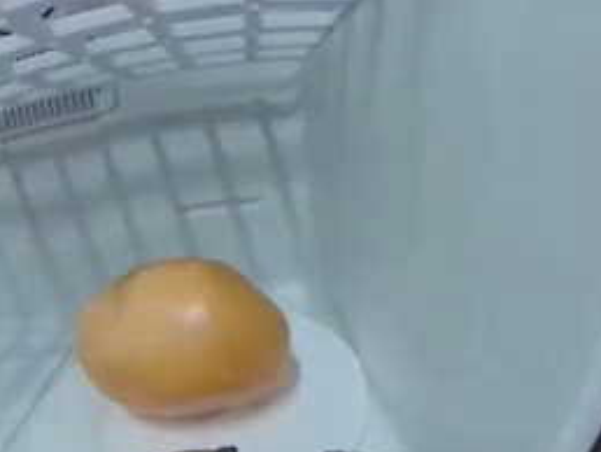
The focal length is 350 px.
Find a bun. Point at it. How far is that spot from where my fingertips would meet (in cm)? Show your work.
Where the fingertips would meet: at (261, 440), depth ~ 10.7 cm
Bun: at (185, 332), depth ~ 11.7 cm
Ahead = object depth - fingertip depth = 11.7 - 10.7 = 1.0 cm
Right of the fingertips ~ -2.6 cm
Down from the fingertips ~ -3.4 cm
Total distance = sqrt(ahead**2 + right**2 + down**2) = sqrt(1.0**2 + (-2.6)**2 + (-3.4)**2) = 4.4 cm
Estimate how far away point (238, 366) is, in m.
0.122
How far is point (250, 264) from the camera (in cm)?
23.1
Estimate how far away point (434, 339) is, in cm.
9.8
